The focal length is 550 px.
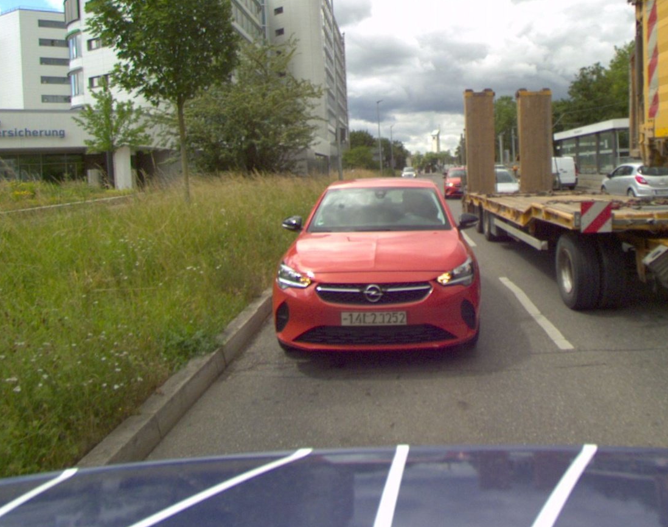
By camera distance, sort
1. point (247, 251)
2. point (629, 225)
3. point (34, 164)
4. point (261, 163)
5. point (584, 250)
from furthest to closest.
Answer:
1. point (34, 164)
2. point (261, 163)
3. point (247, 251)
4. point (629, 225)
5. point (584, 250)

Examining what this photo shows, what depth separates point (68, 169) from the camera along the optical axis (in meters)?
44.7

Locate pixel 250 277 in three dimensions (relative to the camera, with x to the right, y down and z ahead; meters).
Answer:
(-1.00, 0.14, 7.42)

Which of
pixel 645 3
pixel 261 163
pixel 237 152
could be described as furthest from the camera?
pixel 261 163

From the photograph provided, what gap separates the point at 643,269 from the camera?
4.95 metres

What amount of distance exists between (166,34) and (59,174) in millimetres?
38679

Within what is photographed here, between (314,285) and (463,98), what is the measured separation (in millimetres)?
10695

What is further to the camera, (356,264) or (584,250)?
(584,250)

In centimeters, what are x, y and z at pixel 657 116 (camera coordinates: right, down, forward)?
(195, -87, 301)

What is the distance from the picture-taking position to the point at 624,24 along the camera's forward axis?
3.13m

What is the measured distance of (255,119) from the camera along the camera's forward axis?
753 inches

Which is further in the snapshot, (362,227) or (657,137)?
(362,227)

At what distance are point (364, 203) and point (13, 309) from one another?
135 inches

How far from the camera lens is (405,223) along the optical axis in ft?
20.0

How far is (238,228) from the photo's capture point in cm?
856

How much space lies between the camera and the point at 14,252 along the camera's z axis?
6.52 meters

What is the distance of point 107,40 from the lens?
1076 cm

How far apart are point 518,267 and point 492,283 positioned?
52.6 inches

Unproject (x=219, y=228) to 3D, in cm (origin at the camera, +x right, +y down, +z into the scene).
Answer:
(-156, -54, 818)

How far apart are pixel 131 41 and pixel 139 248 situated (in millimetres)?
4953

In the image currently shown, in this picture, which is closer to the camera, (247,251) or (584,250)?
(584,250)

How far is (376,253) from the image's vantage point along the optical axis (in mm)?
4814

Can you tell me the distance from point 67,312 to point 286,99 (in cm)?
1692
